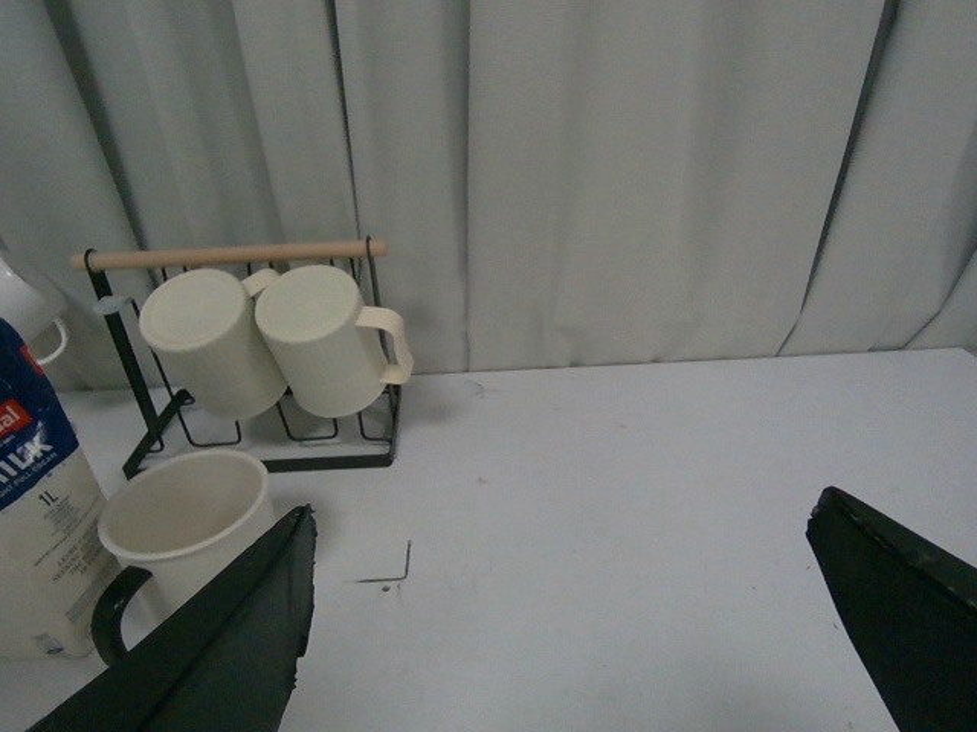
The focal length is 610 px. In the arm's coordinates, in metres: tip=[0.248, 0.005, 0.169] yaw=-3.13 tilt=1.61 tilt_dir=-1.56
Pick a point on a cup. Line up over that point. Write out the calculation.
Cup: at (188, 514)
Going straight down, the gripper lands: below the image
Error right in the image ≈ -0.219 m
Error up in the image ≈ 0.238 m
Image right, in the arm's axes = (cos(yaw), sin(yaw)) = (cos(-3.13), sin(-3.13)) = (-1.000, -0.012)
Image up, in the arm's axes = (-sin(yaw), cos(yaw)) = (0.012, -1.000)
Move = error right × image right + error up × image up = -0.219 × (-1.000, -0.012) + 0.238 × (0.012, -1.000) = (0.222, -0.235) m
New position = tip + move = (0.248, 0.005) + (0.222, -0.235) = (0.470, -0.230) m
Distance to move = √(0.222² + (-0.235)²) = 0.323 m
Lined up already (within 0.02 m)? 0.323 ≥ 0.02, so no
